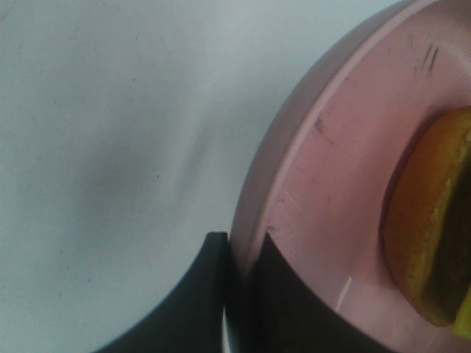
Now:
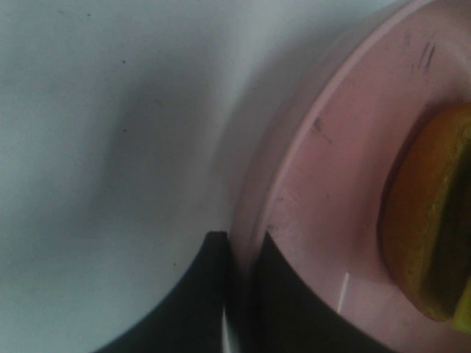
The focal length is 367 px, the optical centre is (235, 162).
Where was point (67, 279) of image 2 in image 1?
[97, 158]
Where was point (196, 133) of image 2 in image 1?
[181, 88]
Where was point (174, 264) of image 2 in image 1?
[162, 168]
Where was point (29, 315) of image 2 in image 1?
[73, 174]
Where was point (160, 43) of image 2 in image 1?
[162, 31]
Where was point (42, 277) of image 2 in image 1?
[83, 153]
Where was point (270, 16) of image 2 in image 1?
[228, 28]
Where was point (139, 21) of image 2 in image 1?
[152, 17]
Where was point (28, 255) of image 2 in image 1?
[77, 137]
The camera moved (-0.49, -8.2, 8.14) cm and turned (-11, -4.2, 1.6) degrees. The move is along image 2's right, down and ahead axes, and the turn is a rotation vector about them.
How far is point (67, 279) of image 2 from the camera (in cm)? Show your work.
Same point in image 1: (97, 158)
Lens distortion: small
With the camera's turn undone = (97, 158) rotated by (11, 4.2, -1.6) degrees = (124, 91)
Parallax in y = 91 - 279 = -188 px
Pixels from centre = 91 - 162 = -71 px
Depth = (focal length * move down - pixels from centre * move ahead) / parallax = (367 * (-8.2) - (-71) * 8.14) / (-188) = (-3009.4 - (-577.94)) / (-188) = -2431.46 / (-188) = 12.9 cm
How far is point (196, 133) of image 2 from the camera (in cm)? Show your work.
Same point in image 1: (181, 88)
Lens distortion: small
With the camera's turn undone = (181, 88) rotated by (11, 4.2, -1.6) degrees = (203, 13)
Parallax in y = 13 - 133 = -120 px
Pixels from centre = 13 - 162 = -149 px
Depth = (focal length * move down - pixels from centre * move ahead) / parallax = (367 * (-8.2) - (-149) * 8.14) / (-120) = (-3009.4 - (-1212.86)) / (-120) = -1796.54 / (-120) = 15.0 cm
